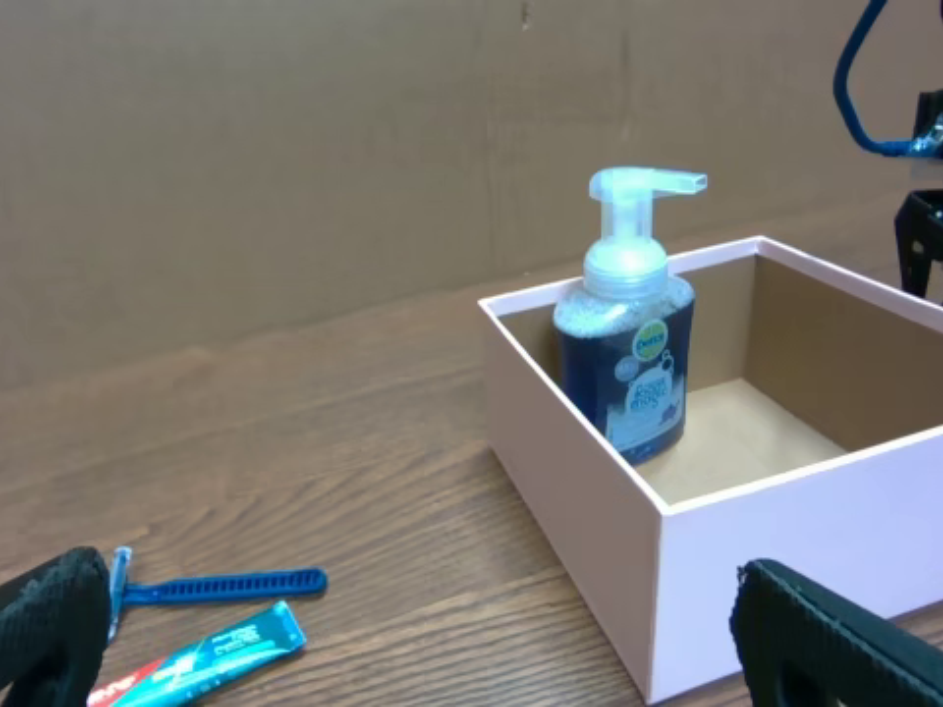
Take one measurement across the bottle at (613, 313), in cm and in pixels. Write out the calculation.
Actual size ≈ 6.7 cm
Opposite edges: (557, 308), (690, 320)
Size in pixels = sqrt((690 - 557)^2 + (320 - 308)^2) = 134 px
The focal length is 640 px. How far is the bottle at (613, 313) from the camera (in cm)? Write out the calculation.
Depth = focal length * actual size / size in pixels = 640 * 6.7 / 134 = 32.0 cm
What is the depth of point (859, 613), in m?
0.074
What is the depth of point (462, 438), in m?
0.421
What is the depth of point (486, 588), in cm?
31.0
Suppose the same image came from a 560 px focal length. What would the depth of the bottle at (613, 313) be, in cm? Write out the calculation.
Depth = focal length * actual size / size in pixels = 560 * 6.7 / 134 = 28.0 cm
